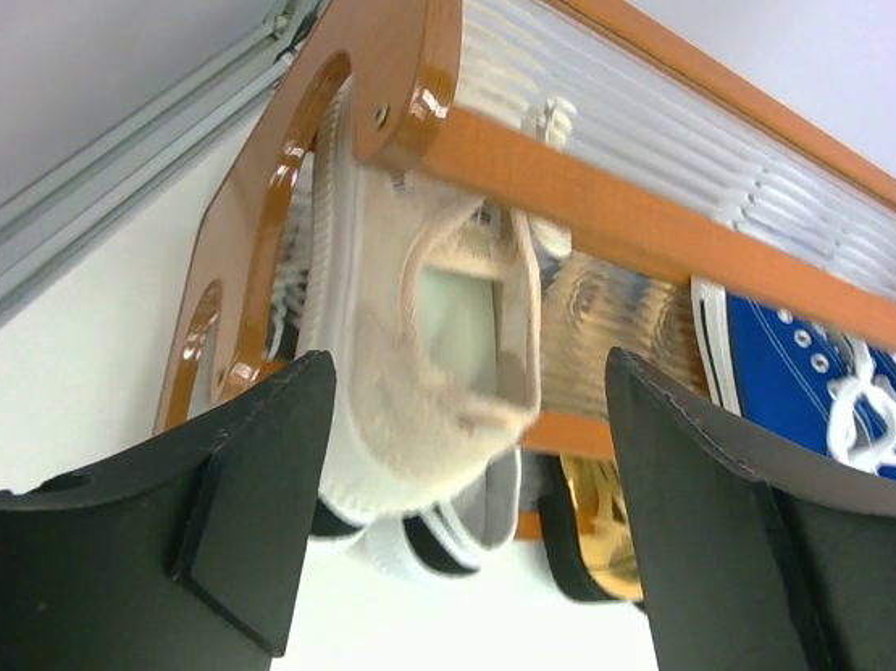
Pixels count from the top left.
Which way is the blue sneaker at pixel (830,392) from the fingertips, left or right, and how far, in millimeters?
210 millimeters right.
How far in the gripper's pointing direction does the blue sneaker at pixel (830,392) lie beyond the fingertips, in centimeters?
10.6 centimeters.
